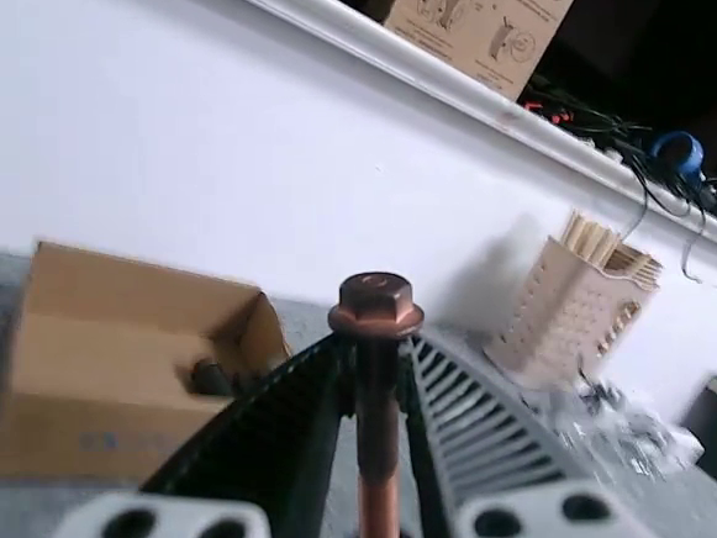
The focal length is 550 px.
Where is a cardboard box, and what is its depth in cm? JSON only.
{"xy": [111, 333], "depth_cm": 36.5}
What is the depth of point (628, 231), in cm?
75.5
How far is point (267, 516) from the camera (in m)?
0.080
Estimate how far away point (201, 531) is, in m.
0.073
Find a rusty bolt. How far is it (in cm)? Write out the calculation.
Position in the image: (377, 309)
Opposite edges: (337, 305), (415, 305)
Size in the image = 415 - 337 = 78 px
True size ~ 1.7 cm
Distance from the camera = focal length * true size / size in the image = 550 * 1.7 / 78 = 12.0 cm
